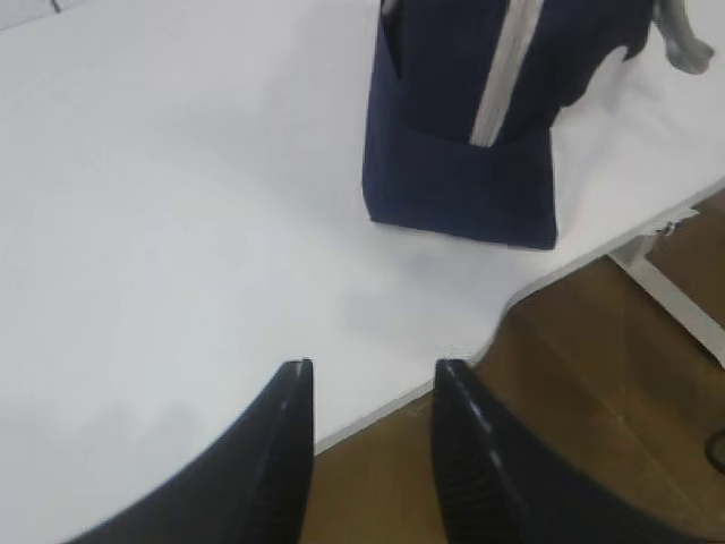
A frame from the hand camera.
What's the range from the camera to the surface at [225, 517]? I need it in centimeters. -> Somewhere near 6.5 cm.
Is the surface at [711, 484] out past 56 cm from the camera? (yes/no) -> yes
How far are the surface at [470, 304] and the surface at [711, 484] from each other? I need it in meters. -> About 0.873 m.
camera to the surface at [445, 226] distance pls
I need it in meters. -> 0.392 m or so.
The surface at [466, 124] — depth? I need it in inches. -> Maybe 12.7 in.
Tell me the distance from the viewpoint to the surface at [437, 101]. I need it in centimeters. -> Its depth is about 31.7 cm.
